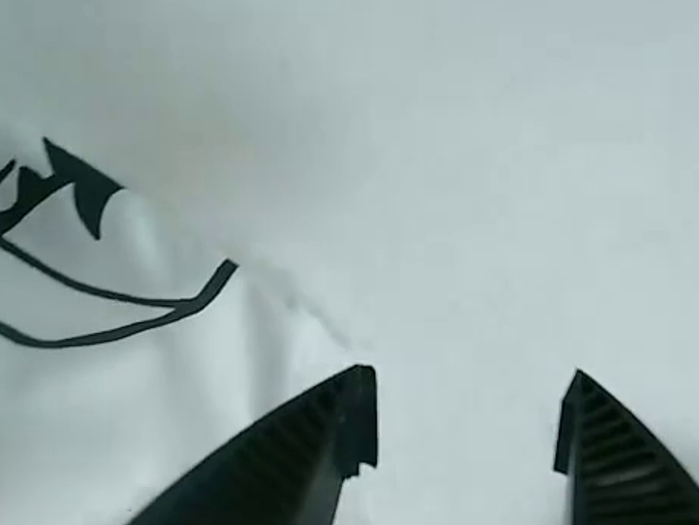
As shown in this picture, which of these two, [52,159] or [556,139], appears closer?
[52,159]

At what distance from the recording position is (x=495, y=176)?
9.60 inches

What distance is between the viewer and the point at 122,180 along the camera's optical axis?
0.212 meters

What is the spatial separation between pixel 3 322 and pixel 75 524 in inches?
2.30

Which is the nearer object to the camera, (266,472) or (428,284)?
(266,472)

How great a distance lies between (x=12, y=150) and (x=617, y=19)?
0.218 meters

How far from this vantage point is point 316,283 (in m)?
0.221

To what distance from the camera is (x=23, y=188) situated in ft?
0.673

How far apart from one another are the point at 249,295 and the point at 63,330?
0.052 m

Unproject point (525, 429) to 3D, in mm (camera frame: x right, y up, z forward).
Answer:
(61, -58, 231)

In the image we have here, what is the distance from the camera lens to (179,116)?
21.9cm

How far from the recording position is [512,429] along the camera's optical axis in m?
0.230

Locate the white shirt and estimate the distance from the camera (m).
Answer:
(66,353), 0.200 m

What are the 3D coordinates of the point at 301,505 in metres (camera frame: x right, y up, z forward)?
(-0.007, -0.034, 0.096)

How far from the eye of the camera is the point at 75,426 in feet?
0.648

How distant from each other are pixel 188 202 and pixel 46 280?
4.5 cm

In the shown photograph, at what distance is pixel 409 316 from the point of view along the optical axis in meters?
0.228

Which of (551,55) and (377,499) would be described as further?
(551,55)
